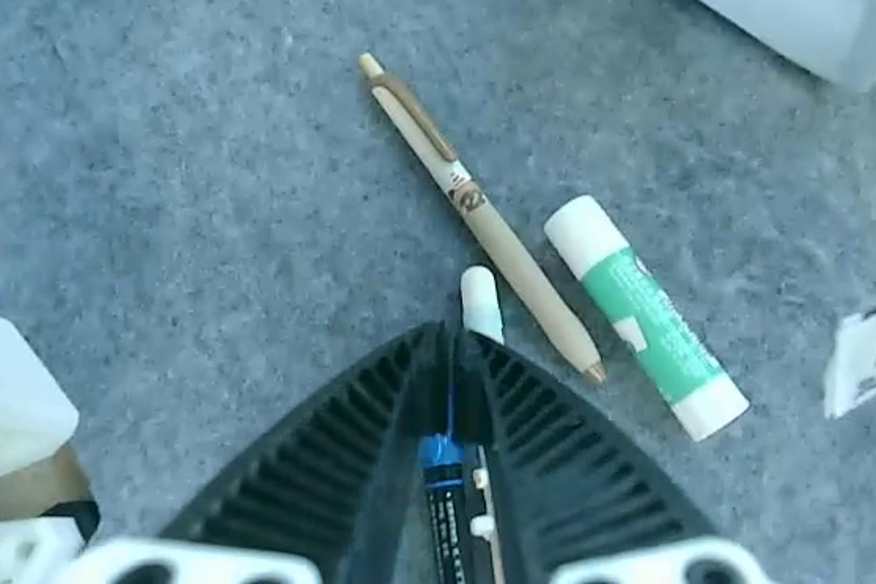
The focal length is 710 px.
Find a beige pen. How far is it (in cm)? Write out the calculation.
Location: (475, 214)
Edge pixels: (360, 56), (602, 381)
Span in pixels = √((602 - 360)² + (381 - 56)²) = 405 px
Actual span ≈ 14.2 cm
Distance from the camera = focal length · actual span / span in pixels = 710 · 14.2 / 405 = 24.9 cm
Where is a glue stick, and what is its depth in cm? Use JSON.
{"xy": [648, 342], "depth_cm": 21.0}
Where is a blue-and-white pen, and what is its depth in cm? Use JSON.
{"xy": [441, 473], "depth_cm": 20.0}
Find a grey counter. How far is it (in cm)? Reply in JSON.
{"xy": [169, 63], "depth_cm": 25.9}
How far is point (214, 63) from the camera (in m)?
0.261
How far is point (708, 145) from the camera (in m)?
0.258
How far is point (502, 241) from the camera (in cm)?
22.9
